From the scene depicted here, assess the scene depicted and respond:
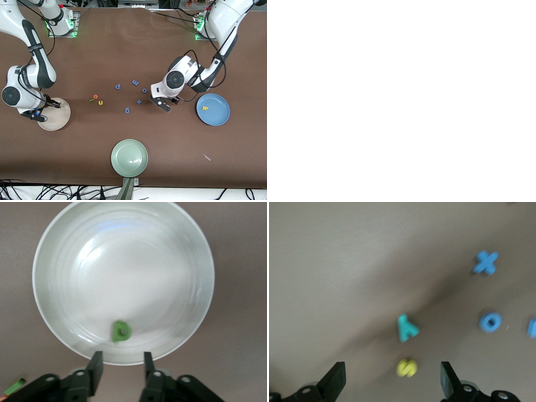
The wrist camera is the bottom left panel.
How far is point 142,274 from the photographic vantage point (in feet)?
0.640

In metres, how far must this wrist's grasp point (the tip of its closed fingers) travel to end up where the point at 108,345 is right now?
0.060

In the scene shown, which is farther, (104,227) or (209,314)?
(209,314)

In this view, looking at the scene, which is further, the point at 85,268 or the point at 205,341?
the point at 205,341

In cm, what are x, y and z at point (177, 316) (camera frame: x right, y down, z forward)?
(5.6, 1.8, 21.2)

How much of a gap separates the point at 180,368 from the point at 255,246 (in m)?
0.198

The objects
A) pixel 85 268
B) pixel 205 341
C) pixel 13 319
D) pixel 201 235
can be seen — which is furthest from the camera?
pixel 205 341

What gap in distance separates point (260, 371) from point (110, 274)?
291mm

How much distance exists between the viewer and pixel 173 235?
175 mm

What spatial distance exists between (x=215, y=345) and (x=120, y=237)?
20.5 cm

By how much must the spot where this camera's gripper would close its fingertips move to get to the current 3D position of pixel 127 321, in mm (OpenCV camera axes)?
(2, -34, 51)

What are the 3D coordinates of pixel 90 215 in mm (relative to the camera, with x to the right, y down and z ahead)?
(-44, -88, 161)

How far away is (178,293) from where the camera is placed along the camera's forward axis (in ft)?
0.670

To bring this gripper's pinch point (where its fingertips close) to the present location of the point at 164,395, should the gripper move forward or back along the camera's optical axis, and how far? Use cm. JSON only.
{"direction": "back", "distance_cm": 6.2}

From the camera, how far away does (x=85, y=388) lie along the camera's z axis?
0.097m

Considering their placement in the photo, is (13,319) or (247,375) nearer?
(13,319)

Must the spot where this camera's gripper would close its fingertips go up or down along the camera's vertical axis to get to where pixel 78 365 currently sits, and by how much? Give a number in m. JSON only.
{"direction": "down", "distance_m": 0.033}

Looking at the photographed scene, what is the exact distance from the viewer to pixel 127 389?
262 mm

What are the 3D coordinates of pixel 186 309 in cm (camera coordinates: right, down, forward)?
(6.7, 0.9, 20.6)

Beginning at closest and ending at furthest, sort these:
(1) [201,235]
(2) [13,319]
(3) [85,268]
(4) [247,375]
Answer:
1. (1) [201,235]
2. (3) [85,268]
3. (2) [13,319]
4. (4) [247,375]

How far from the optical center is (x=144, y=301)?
0.679ft

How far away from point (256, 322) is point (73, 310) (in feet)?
0.845

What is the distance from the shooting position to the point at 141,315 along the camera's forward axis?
0.699 ft

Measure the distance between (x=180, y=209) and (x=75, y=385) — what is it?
0.171 m

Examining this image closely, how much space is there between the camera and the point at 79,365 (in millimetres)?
239

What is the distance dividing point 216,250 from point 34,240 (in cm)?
21.1

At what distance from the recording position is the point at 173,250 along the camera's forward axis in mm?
184
